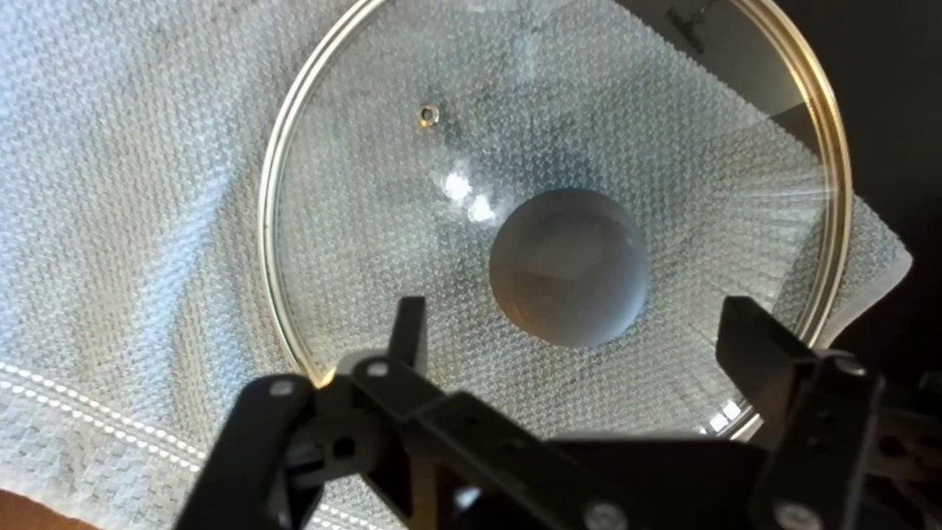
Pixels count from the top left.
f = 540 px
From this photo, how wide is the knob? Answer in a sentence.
I'd estimate 0.059 m.
